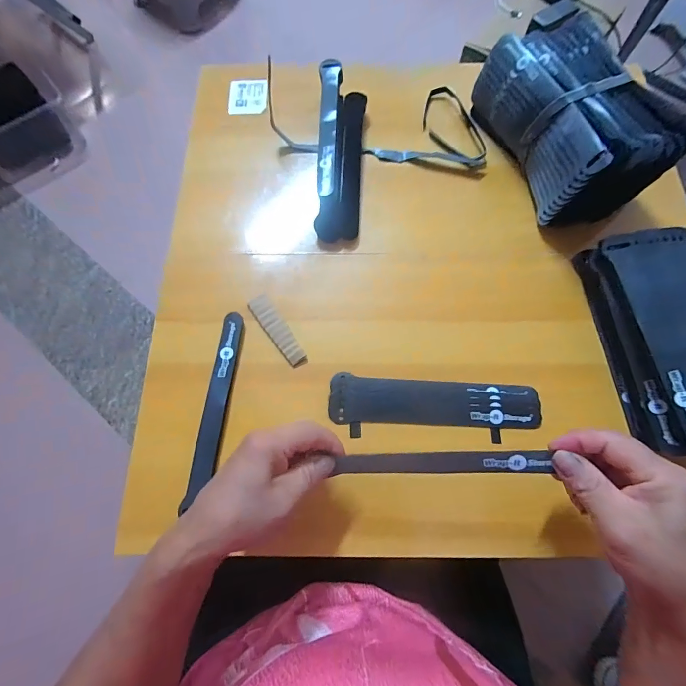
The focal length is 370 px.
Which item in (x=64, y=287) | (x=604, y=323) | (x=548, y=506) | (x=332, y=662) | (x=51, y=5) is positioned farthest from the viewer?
(x=51, y=5)

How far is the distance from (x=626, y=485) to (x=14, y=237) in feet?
4.433

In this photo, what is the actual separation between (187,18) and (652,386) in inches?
63.24

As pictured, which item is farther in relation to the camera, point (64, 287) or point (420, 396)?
point (64, 287)

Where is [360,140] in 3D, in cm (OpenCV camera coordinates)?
(2.1, -24.4, 44.7)

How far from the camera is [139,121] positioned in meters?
1.261

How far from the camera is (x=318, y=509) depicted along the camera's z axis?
0.336 m

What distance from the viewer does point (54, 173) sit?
105.2 cm

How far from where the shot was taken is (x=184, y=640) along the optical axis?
0.838ft

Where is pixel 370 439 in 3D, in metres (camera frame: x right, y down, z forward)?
(0.028, 0.098, 0.376)

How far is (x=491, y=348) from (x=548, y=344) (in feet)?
0.188

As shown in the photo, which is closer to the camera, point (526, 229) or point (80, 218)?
point (526, 229)

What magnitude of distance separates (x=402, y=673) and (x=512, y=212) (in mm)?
439

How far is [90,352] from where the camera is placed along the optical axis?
0.873 metres

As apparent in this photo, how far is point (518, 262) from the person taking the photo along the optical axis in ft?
1.390

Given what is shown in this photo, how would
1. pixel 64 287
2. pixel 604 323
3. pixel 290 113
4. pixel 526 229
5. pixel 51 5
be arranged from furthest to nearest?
pixel 51 5
pixel 64 287
pixel 290 113
pixel 526 229
pixel 604 323

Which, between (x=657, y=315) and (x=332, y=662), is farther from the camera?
(x=657, y=315)

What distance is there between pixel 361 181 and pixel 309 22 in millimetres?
2041

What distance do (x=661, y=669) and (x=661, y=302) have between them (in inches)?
10.77

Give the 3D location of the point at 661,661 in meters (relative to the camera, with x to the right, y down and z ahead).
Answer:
(0.201, 0.202, 0.234)

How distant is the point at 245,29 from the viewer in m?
1.824

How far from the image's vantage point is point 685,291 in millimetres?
331

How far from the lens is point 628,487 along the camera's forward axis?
9.56 inches
